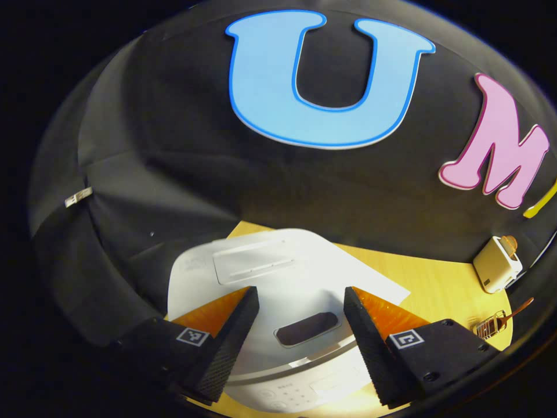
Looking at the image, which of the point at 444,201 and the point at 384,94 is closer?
the point at 384,94

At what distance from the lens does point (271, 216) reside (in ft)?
1.59

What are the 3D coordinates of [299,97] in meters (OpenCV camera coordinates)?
(0.026, -0.197, 0.239)

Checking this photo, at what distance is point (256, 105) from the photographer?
264 mm

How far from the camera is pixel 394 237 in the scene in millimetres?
428

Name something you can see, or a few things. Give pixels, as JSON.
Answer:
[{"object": "holder", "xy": [490, 326]}, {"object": "white rice cooker", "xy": [281, 302]}, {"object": "toaster", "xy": [495, 264]}]

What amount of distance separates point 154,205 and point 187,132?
291 mm

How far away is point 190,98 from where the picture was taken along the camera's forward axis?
0.899 ft

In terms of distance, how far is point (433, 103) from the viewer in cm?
16.7

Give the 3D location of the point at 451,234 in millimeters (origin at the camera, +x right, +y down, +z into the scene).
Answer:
(481, 79, 351)

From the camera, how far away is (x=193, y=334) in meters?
0.07

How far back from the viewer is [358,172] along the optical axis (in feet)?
1.03

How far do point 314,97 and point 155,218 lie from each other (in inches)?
22.49

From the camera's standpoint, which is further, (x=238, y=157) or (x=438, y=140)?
(x=238, y=157)

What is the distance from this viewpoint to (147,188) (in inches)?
17.69

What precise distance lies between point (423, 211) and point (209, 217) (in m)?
0.60

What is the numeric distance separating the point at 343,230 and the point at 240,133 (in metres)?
0.36

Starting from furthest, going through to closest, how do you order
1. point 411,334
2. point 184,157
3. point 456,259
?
1. point 456,259
2. point 184,157
3. point 411,334
